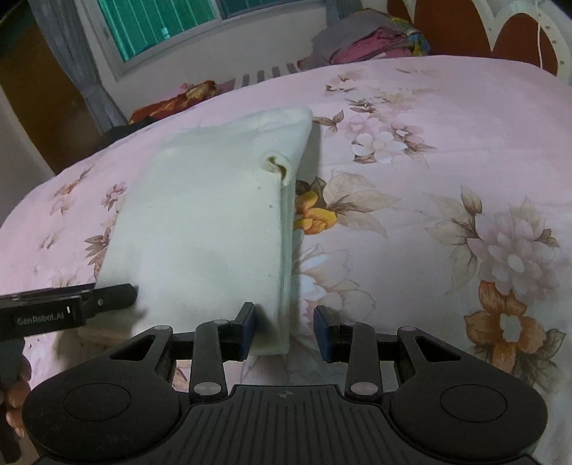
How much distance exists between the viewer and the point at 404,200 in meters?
0.19

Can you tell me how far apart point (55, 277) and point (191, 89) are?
1.36m

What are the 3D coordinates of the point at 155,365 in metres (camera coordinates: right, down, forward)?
(-0.035, 0.033, 0.063)

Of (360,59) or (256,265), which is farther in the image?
(360,59)

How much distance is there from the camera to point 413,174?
21.1 centimetres

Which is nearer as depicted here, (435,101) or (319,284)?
(319,284)

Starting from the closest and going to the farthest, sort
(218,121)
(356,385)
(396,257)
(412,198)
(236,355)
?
(356,385), (236,355), (396,257), (412,198), (218,121)

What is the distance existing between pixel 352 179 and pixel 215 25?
1.86m

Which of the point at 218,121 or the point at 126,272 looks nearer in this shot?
the point at 126,272

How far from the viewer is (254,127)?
27.3cm

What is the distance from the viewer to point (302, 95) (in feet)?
1.21

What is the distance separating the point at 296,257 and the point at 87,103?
2.19 m

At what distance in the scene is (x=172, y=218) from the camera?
21.6 cm

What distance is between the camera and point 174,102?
1228 mm

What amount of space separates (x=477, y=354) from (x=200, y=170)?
263 mm

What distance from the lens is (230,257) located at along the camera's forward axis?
6.44 inches

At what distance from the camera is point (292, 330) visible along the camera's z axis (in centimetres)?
15.0

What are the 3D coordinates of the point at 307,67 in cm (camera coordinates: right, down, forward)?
(14.4, -104.2, 128.8)

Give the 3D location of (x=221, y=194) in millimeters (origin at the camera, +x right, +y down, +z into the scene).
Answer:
(-50, -43, 211)

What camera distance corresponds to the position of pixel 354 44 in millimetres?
963

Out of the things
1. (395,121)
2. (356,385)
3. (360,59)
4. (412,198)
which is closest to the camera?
(356,385)

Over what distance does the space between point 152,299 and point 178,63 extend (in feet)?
6.40

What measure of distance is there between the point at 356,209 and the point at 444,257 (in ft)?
0.26
